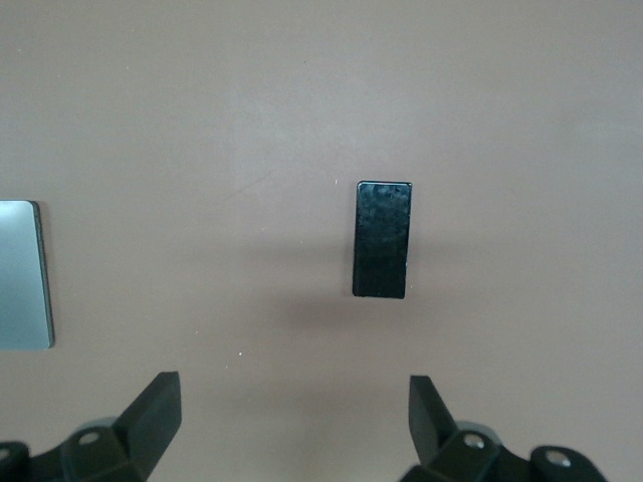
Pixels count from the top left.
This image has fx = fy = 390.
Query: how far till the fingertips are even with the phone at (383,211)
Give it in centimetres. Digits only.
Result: 36.3
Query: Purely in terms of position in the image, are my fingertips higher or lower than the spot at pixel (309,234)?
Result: lower
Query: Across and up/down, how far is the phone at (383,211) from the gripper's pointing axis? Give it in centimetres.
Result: right: 9.3, then up: 6.0
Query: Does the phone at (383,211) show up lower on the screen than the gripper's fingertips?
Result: no
